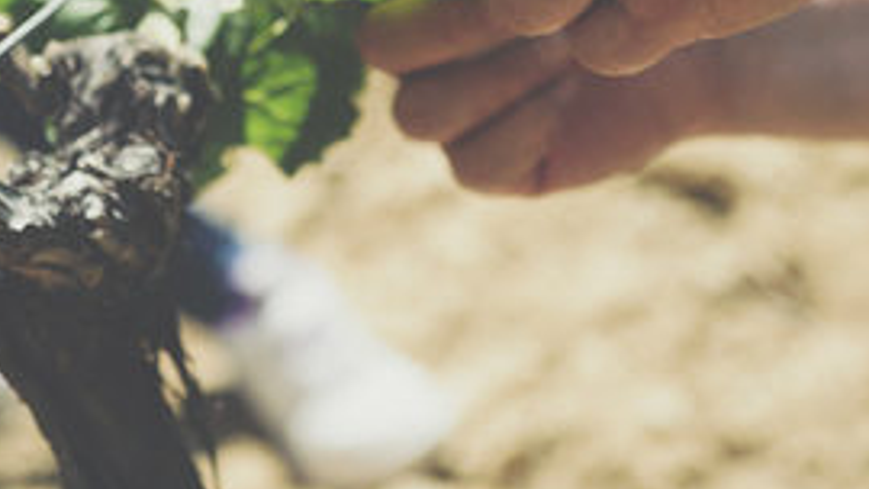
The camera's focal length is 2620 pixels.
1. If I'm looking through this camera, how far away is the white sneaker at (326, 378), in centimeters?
It's roughly 181.6 cm from the lens.
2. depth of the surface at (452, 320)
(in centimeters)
Approximately 197.1 cm.
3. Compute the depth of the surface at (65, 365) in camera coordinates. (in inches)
35.5 in from the camera.
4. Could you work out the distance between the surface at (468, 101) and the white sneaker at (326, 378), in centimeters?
Estimated: 76.5 cm.
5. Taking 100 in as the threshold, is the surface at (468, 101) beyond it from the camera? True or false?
False.
